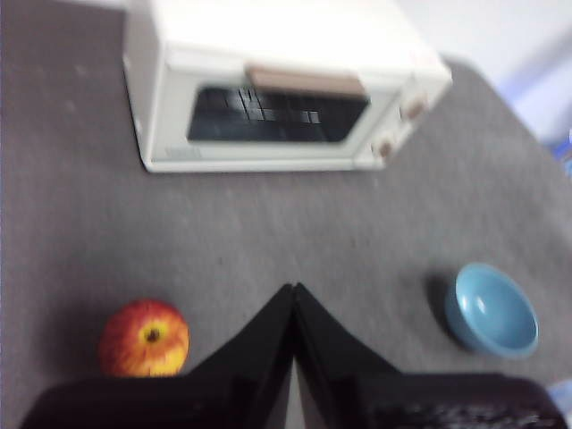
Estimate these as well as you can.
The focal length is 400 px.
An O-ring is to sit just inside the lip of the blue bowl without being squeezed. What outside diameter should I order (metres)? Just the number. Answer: 0.105
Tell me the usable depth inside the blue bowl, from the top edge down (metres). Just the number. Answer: 0.050
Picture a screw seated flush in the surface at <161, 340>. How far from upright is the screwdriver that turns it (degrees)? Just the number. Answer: 11
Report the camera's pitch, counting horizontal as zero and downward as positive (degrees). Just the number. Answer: 49
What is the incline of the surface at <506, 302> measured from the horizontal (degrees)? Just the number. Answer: 61
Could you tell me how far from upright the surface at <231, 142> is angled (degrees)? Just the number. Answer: 2
